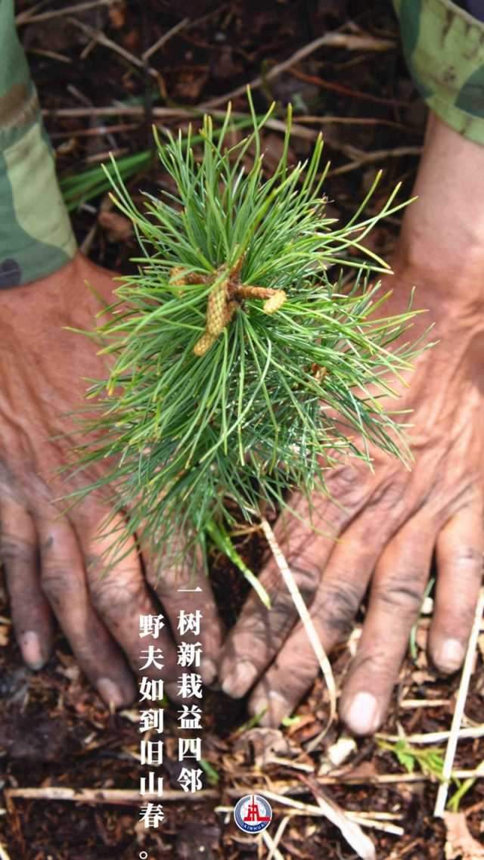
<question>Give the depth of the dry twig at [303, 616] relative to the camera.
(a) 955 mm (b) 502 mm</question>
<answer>(b)</answer>
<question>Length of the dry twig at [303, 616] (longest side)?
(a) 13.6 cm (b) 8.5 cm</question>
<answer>(b)</answer>
